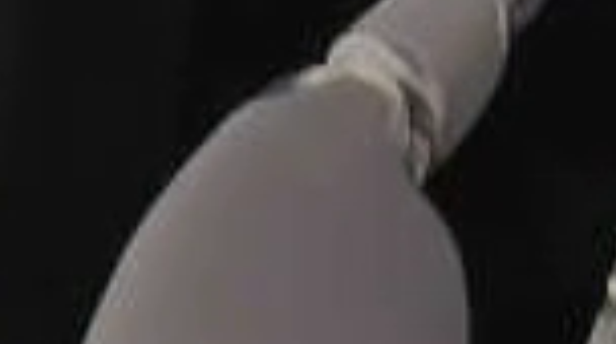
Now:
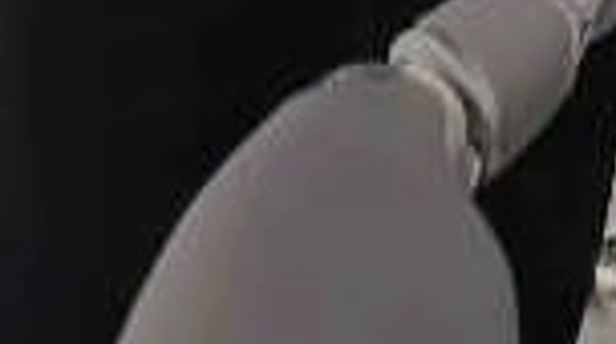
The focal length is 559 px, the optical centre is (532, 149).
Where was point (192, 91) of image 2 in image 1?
out of view
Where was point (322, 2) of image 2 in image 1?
out of view
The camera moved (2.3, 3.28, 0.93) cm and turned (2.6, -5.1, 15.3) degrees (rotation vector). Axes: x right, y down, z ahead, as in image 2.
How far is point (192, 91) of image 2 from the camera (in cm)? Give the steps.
Same point in image 1: out of view, so can't triangulate
Depth by eye ≈ 72.3 cm
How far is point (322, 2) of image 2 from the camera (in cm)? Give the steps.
Same point in image 1: out of view, so can't triangulate
Depth by eye ≈ 72.7 cm
